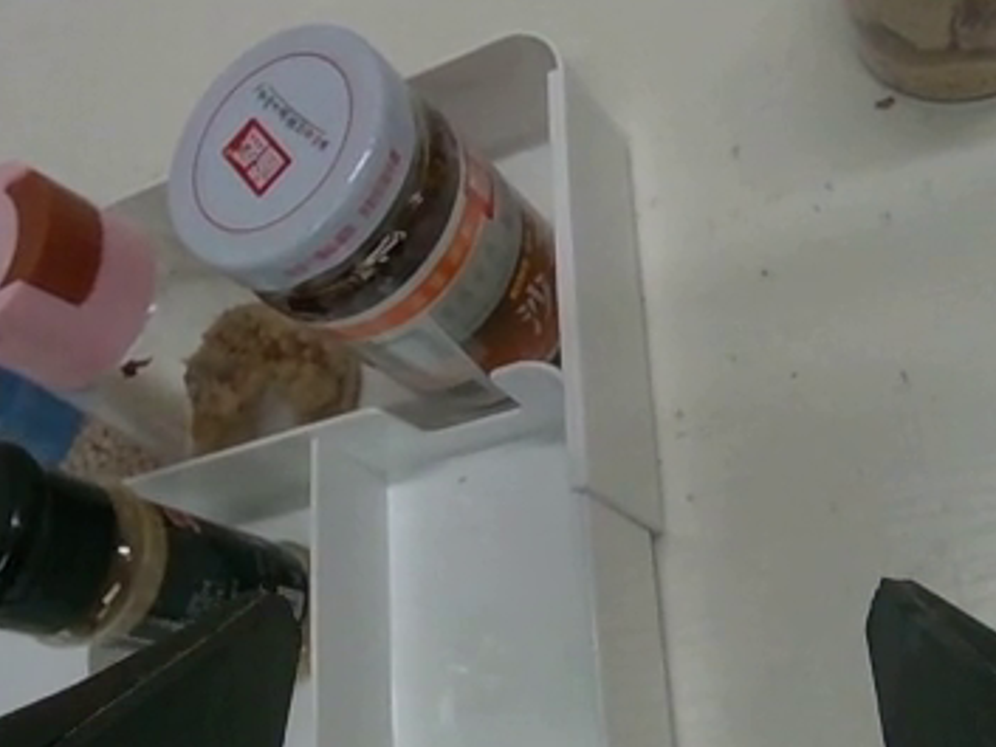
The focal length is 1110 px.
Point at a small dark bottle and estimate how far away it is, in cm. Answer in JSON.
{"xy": [21, 545], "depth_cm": 22.5}
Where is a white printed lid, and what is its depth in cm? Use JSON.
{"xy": [294, 150], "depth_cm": 23.9}
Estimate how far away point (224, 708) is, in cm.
12.2
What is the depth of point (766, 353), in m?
0.286
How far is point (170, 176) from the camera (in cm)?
25.4
